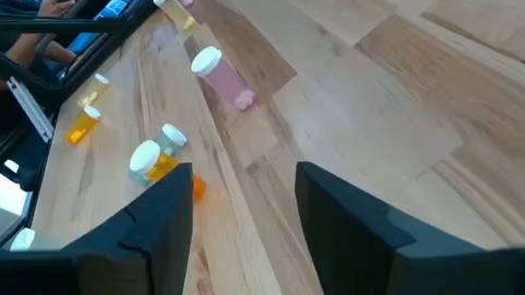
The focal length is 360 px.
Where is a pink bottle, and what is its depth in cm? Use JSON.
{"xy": [210, 66], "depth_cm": 28.4}
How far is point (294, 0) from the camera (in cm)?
37.1
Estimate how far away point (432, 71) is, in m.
0.217
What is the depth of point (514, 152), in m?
0.165
